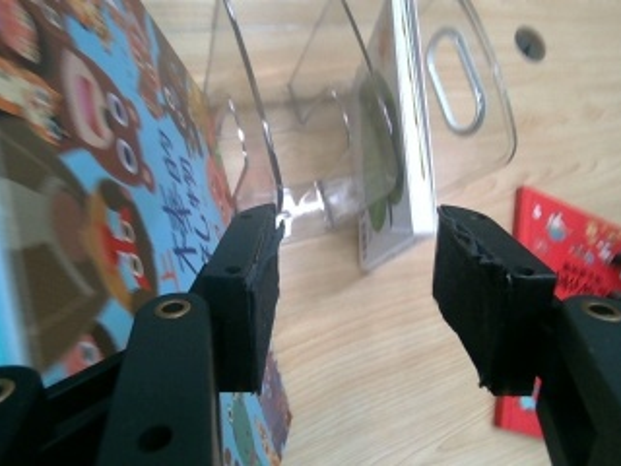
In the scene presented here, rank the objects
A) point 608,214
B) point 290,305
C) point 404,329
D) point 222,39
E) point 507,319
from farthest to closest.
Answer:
point 608,214
point 404,329
point 290,305
point 222,39
point 507,319

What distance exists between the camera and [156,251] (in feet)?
0.514

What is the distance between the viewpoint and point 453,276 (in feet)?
0.311

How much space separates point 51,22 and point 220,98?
0.200m

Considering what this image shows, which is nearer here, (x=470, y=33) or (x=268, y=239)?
(x=268, y=239)

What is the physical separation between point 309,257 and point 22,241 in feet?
0.921

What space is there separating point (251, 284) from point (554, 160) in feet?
1.691

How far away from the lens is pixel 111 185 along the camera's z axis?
0.448 ft

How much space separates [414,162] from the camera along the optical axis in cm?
25.8

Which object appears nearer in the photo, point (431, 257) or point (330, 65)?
point (330, 65)

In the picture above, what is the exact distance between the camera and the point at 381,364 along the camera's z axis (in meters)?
0.362

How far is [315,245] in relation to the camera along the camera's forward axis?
368 millimetres

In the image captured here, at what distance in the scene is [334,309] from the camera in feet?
1.180

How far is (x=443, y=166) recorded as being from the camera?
0.332m

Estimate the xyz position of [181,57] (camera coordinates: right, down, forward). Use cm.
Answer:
(-11.4, -15.5, 37.2)

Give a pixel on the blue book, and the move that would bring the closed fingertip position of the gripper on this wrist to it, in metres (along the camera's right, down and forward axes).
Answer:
(80, 195), offset (-0.075, -0.012, 0.006)

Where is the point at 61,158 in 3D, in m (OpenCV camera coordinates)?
(-0.067, -0.020, 0.113)

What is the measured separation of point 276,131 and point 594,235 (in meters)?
0.371
